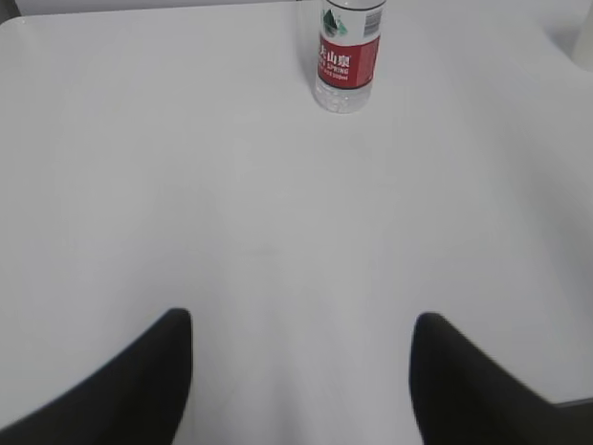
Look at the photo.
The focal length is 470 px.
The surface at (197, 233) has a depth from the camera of 0.412 m.
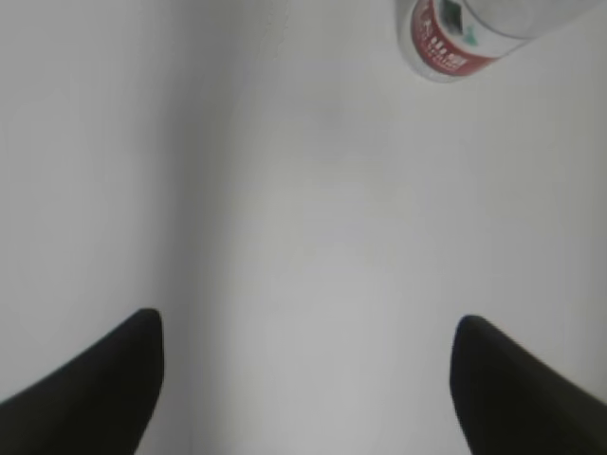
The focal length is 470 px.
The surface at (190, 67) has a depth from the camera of 0.347 m.
